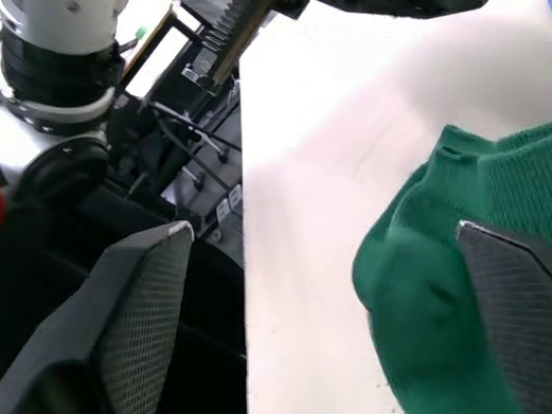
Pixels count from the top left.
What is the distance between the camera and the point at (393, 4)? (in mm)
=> 109
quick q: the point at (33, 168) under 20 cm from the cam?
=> No
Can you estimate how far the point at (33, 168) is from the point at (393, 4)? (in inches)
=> 9.5
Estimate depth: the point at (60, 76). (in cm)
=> 23.1
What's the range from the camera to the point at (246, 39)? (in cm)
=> 15.3
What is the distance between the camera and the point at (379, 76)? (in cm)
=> 29.2
